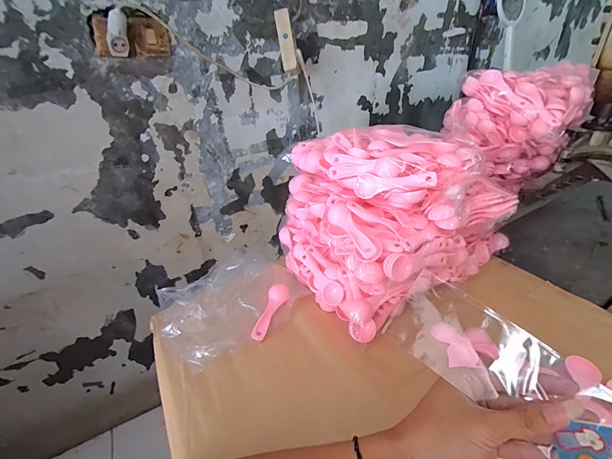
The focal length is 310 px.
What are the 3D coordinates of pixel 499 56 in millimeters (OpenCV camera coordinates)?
(845, -756, 1365)

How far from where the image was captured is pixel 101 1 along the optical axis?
79.2 centimetres

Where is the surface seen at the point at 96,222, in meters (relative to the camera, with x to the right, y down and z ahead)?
(-0.624, -0.022, 0.932)

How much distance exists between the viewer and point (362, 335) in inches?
17.73

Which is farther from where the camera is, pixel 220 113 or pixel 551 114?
pixel 220 113

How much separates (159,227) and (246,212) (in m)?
0.295

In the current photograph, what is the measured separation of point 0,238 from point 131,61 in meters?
0.610

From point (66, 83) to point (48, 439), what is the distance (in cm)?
129.2

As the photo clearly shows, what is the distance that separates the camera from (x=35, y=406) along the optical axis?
3.641 feet

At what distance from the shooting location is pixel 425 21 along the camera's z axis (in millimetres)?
1171

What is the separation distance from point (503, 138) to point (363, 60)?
0.661 meters

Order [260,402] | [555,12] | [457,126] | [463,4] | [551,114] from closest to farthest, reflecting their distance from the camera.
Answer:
[260,402] < [551,114] < [457,126] < [463,4] < [555,12]

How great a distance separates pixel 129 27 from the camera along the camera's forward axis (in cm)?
76.8

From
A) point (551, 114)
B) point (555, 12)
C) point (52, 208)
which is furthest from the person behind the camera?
point (555, 12)

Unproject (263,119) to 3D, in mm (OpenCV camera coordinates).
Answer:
(-140, -360, 1023)

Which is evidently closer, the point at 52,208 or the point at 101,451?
the point at 52,208

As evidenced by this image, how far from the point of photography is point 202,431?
1.255 ft

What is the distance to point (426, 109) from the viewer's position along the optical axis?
1348mm

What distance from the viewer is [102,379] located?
3.866 feet

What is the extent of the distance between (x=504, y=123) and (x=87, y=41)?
40.77 inches

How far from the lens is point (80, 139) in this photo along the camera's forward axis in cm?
92.0

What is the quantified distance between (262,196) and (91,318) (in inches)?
27.66

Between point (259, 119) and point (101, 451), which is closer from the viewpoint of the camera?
point (259, 119)
